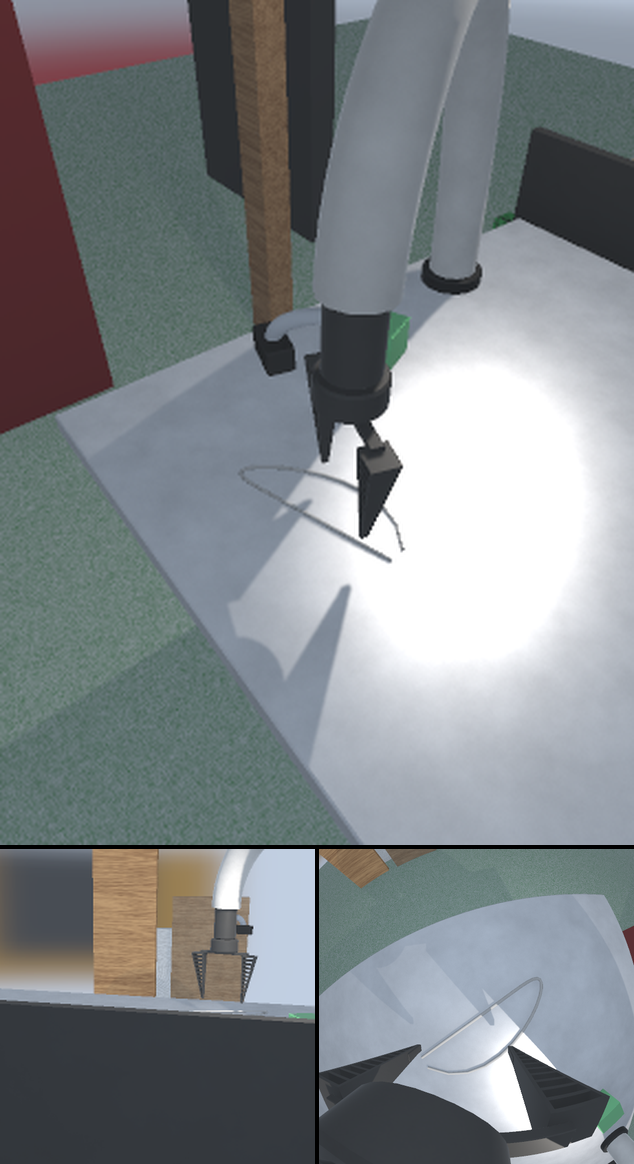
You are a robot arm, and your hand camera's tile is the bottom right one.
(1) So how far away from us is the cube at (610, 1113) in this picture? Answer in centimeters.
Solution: About 13.7 centimeters
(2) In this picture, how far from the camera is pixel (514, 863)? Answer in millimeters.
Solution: About 998 millimeters
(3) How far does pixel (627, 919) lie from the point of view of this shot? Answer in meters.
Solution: About 0.922 meters
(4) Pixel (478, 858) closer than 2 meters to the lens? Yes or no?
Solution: Yes
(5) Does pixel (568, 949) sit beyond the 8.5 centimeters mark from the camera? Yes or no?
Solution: Yes
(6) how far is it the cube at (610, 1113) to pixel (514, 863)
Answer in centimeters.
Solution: About 176.8 centimeters
